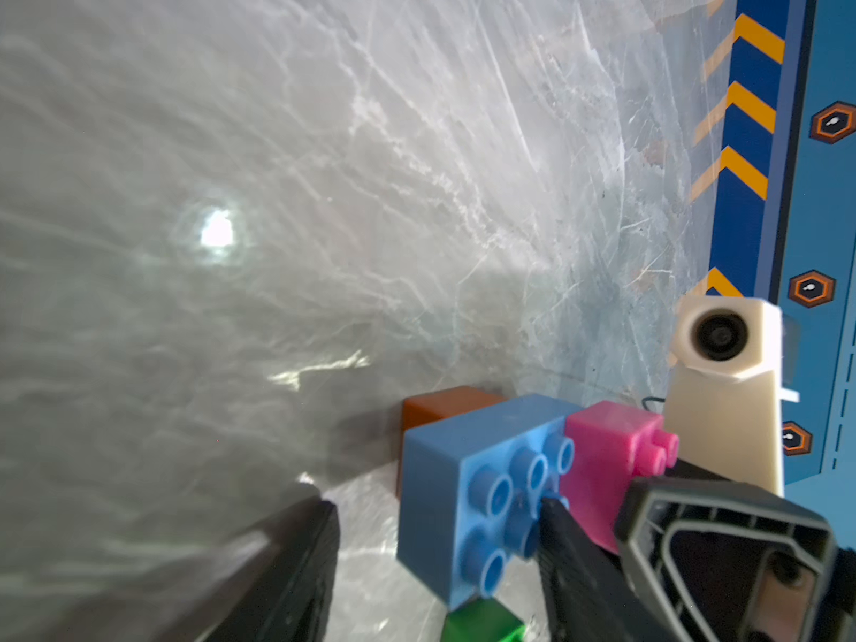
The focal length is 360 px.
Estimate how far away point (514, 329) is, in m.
0.156
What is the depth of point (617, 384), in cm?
26.7
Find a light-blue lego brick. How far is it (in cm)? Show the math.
Position in the image: (484, 460)
Edges: (401, 486), (538, 509)
Apparent size = sqrt((538 - 401)^2 + (509 - 486)^2) = 139 px
True size ≈ 3.5 cm
Depth = focal length * true size / apparent size = 360 * 3.5 / 139 = 9.1 cm
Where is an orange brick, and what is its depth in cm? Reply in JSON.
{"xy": [424, 409], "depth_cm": 10.9}
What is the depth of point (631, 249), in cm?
25.7
